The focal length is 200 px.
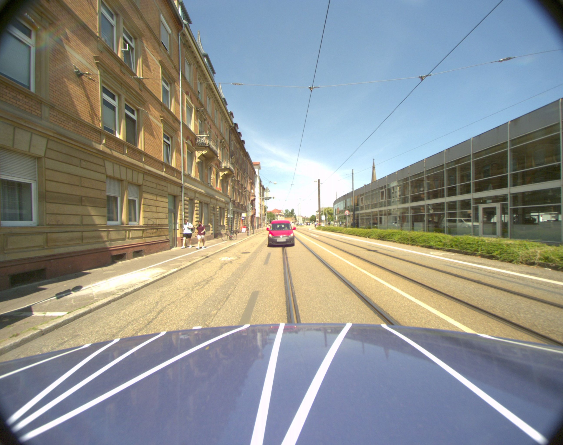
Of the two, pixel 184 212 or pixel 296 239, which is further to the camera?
pixel 296 239

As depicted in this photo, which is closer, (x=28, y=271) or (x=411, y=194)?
(x=28, y=271)

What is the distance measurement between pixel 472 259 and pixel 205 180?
18.3 metres

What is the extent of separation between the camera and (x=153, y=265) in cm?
822

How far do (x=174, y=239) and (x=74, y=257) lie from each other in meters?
6.14

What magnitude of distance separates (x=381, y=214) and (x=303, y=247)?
2007 cm

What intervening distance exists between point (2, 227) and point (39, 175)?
61.6 inches

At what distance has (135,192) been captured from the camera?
918 centimetres

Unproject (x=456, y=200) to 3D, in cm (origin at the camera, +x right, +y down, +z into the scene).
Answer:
(1317, -180, 1493)

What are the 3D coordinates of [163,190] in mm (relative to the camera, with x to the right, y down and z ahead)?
(-6673, -1905, 11029)

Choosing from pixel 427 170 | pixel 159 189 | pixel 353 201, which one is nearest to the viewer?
pixel 159 189

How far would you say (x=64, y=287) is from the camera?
17.6 ft

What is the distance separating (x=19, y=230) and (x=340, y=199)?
44361mm

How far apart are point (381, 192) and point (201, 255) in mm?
26899

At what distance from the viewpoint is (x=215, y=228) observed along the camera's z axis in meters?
20.3

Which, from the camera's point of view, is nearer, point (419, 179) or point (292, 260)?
point (292, 260)

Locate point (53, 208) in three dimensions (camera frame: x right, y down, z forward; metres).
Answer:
(-6.63, -0.47, 5.74)

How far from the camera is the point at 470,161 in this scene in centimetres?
1496

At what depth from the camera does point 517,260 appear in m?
6.96

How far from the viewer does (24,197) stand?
543 centimetres

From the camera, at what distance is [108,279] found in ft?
20.4

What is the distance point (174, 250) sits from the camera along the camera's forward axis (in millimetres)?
12246

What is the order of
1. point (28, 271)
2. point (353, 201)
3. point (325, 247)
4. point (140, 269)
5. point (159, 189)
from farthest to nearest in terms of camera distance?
point (353, 201) → point (325, 247) → point (159, 189) → point (140, 269) → point (28, 271)
